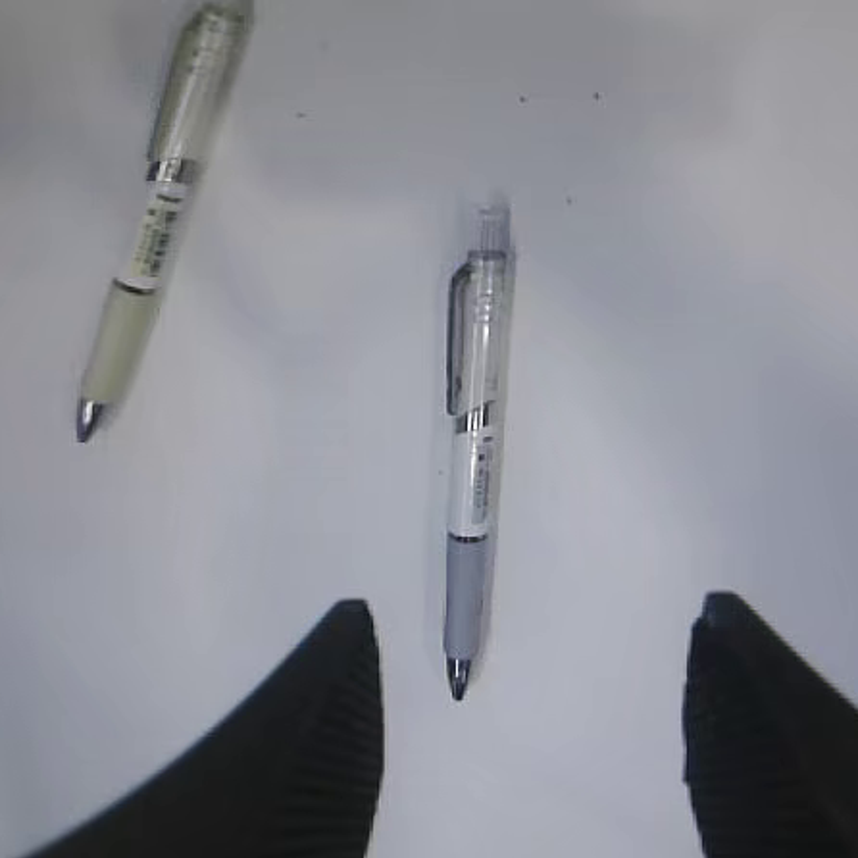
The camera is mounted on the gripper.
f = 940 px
Need to align with the cream-grip pen at (152, 231): what's my horizontal and vertical correction?
(A) 107 mm to the left; 9 mm up
(B) 107 mm to the right; 9 mm up
A
From fingertips to the purple-grip pen at (470, 453), what's the distance?
(A) 50 mm
(B) 89 mm
(C) 158 mm
(D) 28 mm
C
Approach-axis distance from fingertips to the cream-grip pen at (152, 231), please.
(A) 275 mm
(B) 184 mm
B
